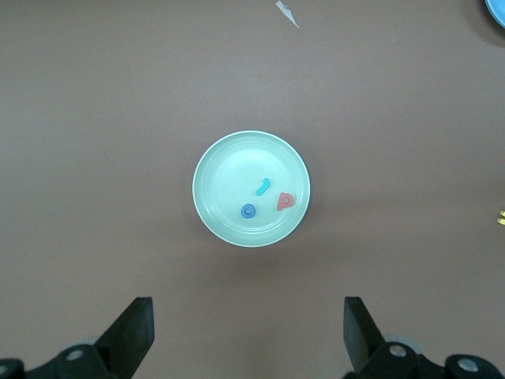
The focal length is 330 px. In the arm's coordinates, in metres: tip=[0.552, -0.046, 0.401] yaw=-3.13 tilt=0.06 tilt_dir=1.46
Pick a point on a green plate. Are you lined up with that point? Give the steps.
Green plate: pixel (221, 171)
Going straight down, the gripper lands at: (266, 183)
Offset right in the image ≈ -0.076 m
Offset up in the image ≈ 0.023 m
Image right, in the arm's axes = (cos(yaw), sin(yaw)) = (cos(-3.13), sin(-3.13)) = (-1.000, -0.012)
Image up, in the arm's axes = (-sin(yaw), cos(yaw)) = (0.012, -1.000)
Move = offset right × image right + offset up × image up = -0.076 × (-1.000, -0.012) + 0.023 × (0.012, -1.000) = (0.076, -0.022) m
Goal = tip + move = (0.552, -0.046) + (0.076, -0.022) = (0.628, -0.068) m
Length of the move = √(0.076² + (-0.022)²) = 0.079 m
Lined up (within 0.02 m)? 0.079 ≥ 0.02, so no
